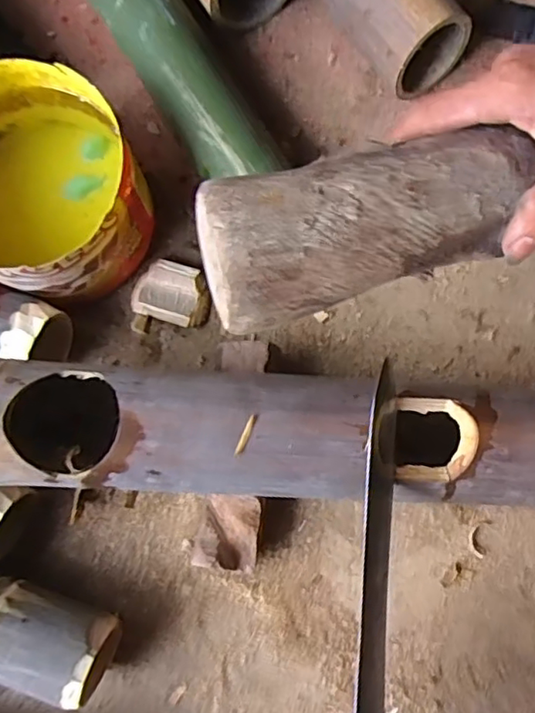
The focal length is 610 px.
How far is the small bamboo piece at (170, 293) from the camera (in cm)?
49.9
